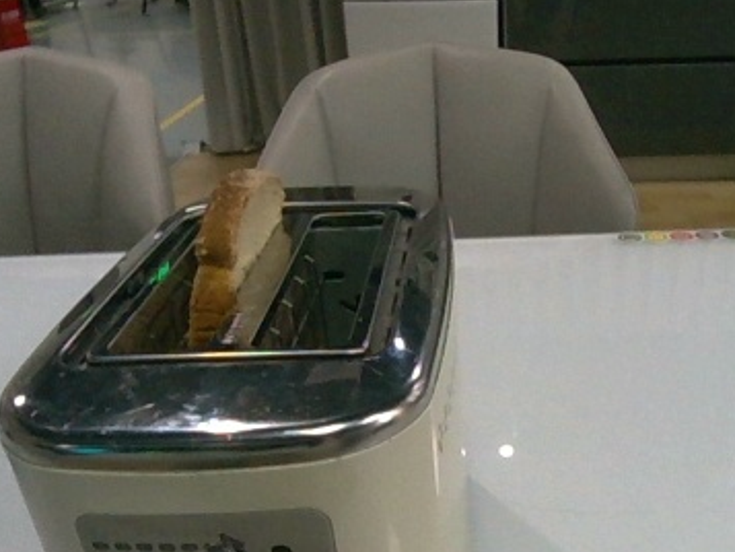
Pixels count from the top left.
> Guess how far the spot at pixel <484, 491> is from the lens.
Options: 6.2 inches | 11.1 inches | 35.8 inches | 20.0 inches
20.0 inches
> distance from the spot at pixel <484, 491> to the bread at <233, 246>?
Options: 24.9 inches | 39.6 inches | 15.7 inches | 9.9 inches
9.9 inches
> Camera distance of the bread at <233, 246>?
Options: 7.5 inches | 13.7 inches | 4.1 inches
13.7 inches
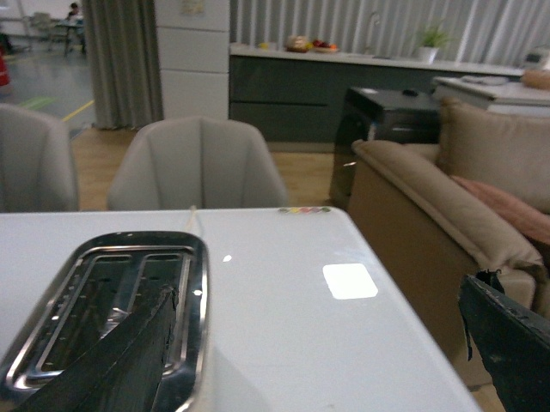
> Guess how far the sofa at <429, 215> is from the lens.
Options: 50.0 inches | 23.1 inches
50.0 inches
> distance from the spot at pixel <481, 230> to the sofa at <429, 215>?
Options: 14.4 inches | 8.4 inches
8.4 inches
> Camera distance of the spot at pixel <115, 288>?
Options: 13.3 inches | 19.4 inches
13.3 inches
